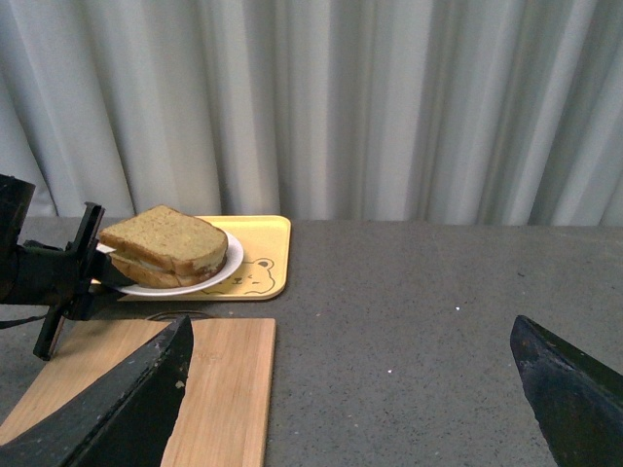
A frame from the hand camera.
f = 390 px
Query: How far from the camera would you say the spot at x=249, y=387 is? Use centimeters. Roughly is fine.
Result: Close to 38 centimeters.
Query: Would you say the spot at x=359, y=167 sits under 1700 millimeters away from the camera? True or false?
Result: True.
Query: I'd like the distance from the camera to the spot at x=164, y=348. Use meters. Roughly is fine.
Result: 0.08 meters.
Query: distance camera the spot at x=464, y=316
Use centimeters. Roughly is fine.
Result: Somewhere near 50 centimeters.
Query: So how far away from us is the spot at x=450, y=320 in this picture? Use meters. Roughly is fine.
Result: It's roughly 0.49 meters from the lens.
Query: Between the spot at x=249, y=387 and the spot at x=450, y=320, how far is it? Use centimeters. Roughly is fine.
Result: About 26 centimeters apart.
